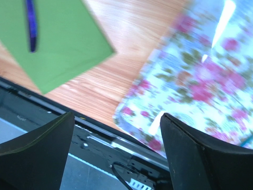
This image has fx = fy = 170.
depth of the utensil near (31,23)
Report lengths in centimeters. 26.5 centimeters.
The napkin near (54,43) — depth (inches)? 10.7 inches.
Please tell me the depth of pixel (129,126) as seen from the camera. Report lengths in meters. 0.310 meters.
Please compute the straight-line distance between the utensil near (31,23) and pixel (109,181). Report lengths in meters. 0.405 meters.
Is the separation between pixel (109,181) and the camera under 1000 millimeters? Yes.
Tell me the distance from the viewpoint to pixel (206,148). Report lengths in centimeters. 7.2 centimeters.
